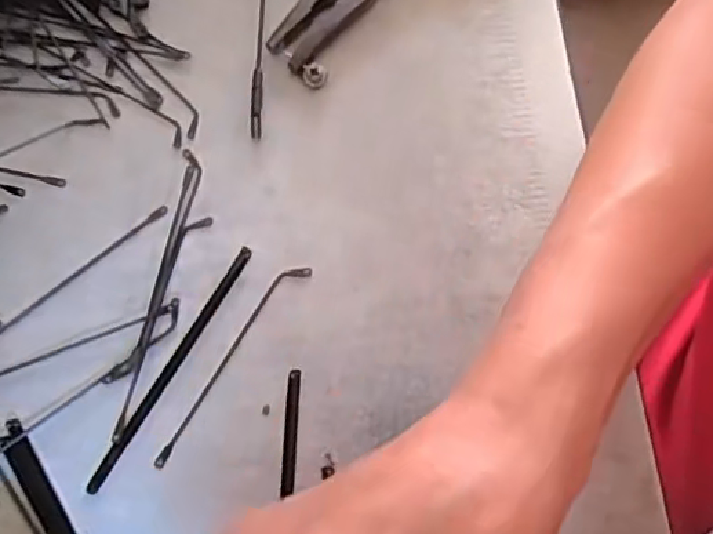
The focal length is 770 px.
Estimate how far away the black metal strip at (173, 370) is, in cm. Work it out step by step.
Edge pixels: (249, 249), (87, 495)
Physical span ≈ 10.6 cm
Span in the image = √((249 − 87)² + (495 − 249)²) = 295 px
Distance from the camera = focal length × physical span ÷ span in the image = 770 × 10.6 ÷ 295 = 27.7 cm
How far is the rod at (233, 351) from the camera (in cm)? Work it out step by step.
Edge pixels: (306, 266), (153, 465)
Physical span ≈ 9.1 cm
Span in the image = √((306 − 153)² + (465 − 266)²) = 251 px
Distance from the camera = focal length × physical span ÷ span in the image = 770 × 9.1 ÷ 251 = 27.9 cm
